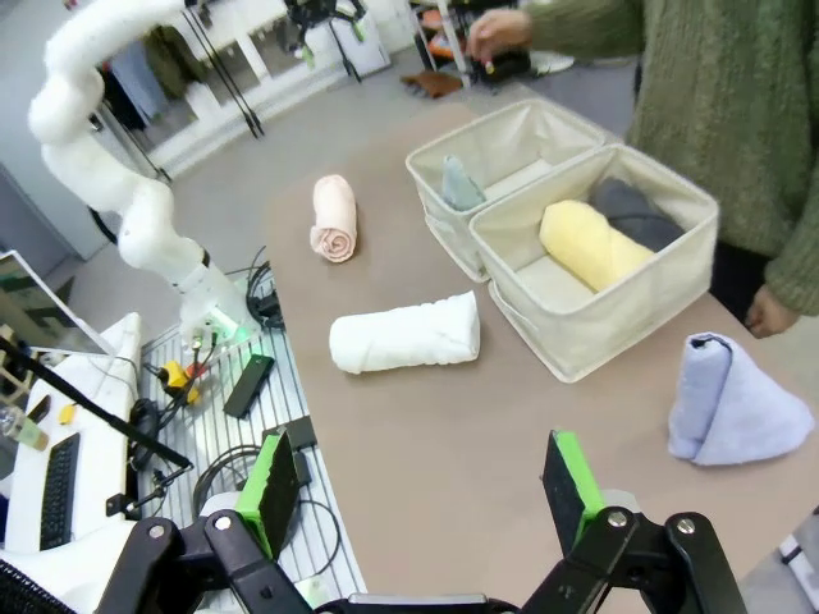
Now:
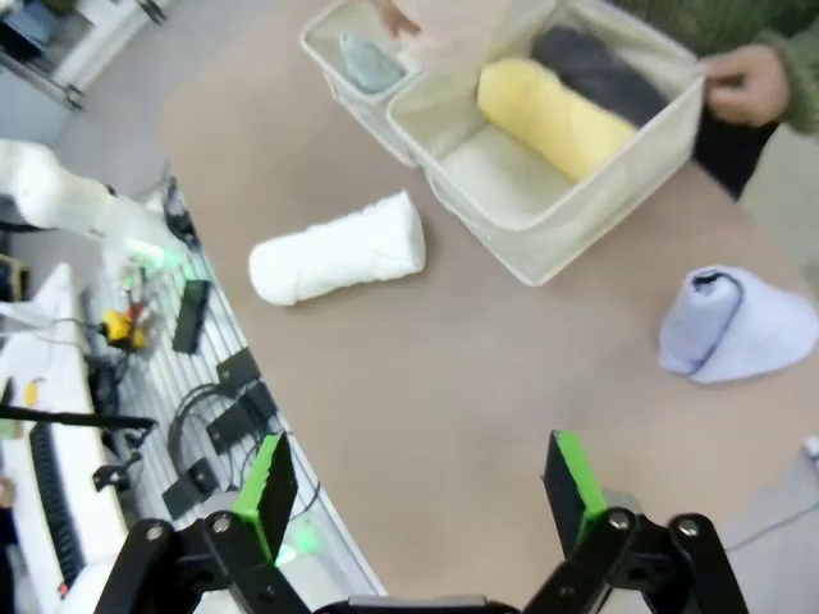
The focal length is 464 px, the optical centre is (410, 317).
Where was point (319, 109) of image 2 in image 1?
[406, 228]
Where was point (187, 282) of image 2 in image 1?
[253, 356]
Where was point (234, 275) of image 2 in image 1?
[309, 346]
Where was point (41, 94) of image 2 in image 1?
[135, 166]
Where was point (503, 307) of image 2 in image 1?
[540, 398]
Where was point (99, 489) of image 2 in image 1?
[109, 513]
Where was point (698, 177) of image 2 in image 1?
[711, 306]
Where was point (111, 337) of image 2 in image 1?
[168, 383]
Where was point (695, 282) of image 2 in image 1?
[693, 343]
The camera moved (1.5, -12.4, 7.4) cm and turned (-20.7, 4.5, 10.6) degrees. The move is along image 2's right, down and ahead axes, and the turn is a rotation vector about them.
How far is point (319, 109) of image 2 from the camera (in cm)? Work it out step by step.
Same point in image 1: (406, 228)
Lens distortion: too large to triangulate
Depth: about 67.9 cm
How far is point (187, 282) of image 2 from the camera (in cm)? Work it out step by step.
Same point in image 1: (253, 356)
Lens distortion: too large to triangulate
Depth: about 86.5 cm
